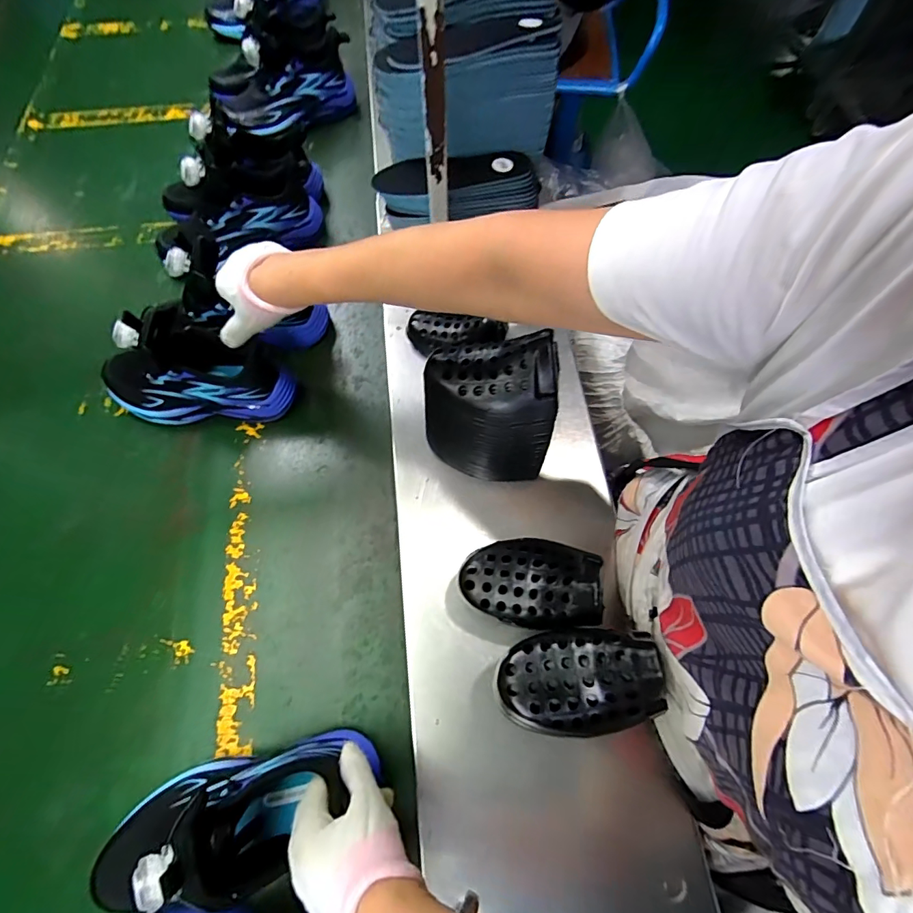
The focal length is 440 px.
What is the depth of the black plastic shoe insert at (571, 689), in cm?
33.7
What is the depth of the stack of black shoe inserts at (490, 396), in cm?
45.7
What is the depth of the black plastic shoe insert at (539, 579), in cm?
39.7
